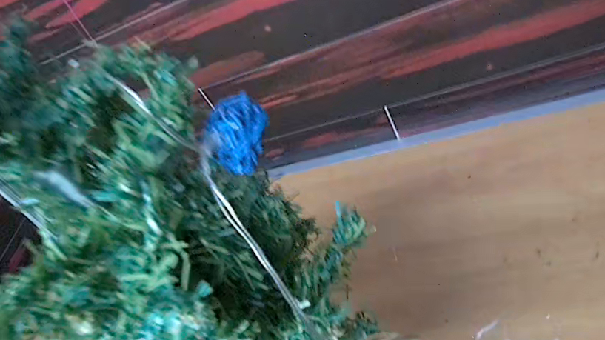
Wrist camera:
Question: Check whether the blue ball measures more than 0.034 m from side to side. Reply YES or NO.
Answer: NO.

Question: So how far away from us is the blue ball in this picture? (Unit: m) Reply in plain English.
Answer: Maybe 0.203 m.

